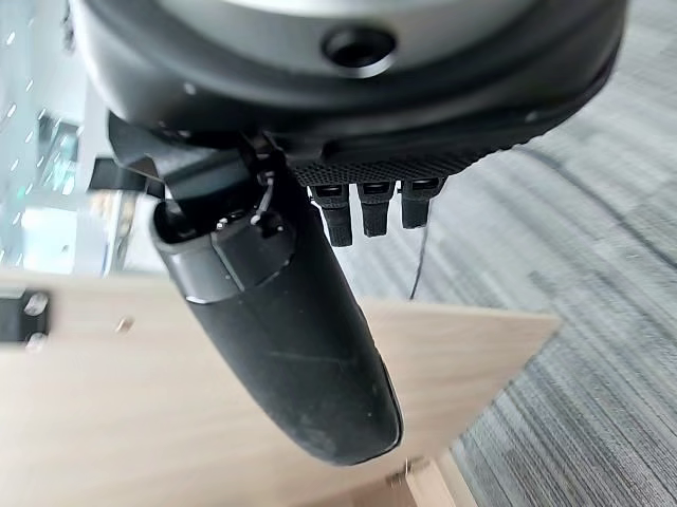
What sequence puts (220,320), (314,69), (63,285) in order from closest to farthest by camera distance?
1. (314,69)
2. (220,320)
3. (63,285)

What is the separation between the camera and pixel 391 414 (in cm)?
9.9

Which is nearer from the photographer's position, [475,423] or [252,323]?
[252,323]

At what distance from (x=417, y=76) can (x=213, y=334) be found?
62 millimetres

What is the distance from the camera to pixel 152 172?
61mm

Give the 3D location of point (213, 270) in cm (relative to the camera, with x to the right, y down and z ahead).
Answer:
(-2.4, 0.1, 6.2)

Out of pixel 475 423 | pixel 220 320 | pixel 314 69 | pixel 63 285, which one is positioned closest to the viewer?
pixel 314 69

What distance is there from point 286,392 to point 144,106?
0.064 m

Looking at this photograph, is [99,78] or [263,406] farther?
[263,406]

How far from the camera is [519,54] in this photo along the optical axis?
0.043m

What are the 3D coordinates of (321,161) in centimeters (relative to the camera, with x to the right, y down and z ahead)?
(-0.3, -2.0, 6.3)

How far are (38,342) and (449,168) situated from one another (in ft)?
0.825

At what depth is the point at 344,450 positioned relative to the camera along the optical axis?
0.298ft

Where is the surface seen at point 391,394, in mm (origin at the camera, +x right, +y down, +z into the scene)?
(17, 41, 101)

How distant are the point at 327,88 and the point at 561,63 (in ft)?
0.111

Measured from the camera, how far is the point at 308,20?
4.1cm

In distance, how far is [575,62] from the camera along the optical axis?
4.7 centimetres

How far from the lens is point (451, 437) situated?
26.58 inches

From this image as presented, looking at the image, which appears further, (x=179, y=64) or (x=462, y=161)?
(x=462, y=161)

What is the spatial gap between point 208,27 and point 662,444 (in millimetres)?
688

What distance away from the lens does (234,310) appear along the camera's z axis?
0.213 feet

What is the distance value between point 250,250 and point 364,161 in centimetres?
2.8

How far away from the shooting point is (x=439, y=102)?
4.7 cm
